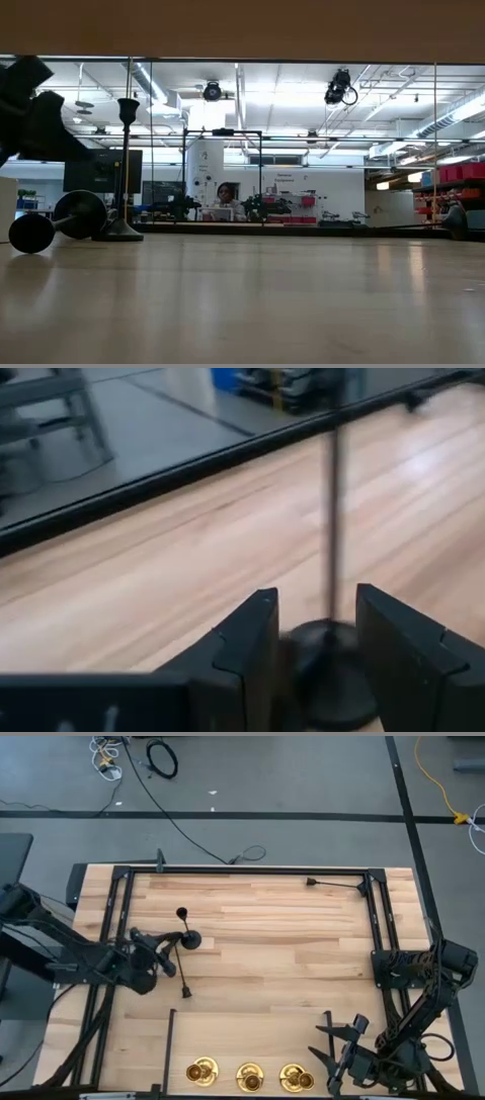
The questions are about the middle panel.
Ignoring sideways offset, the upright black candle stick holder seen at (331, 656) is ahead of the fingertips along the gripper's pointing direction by 3.1 inches.
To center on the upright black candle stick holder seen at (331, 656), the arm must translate right.
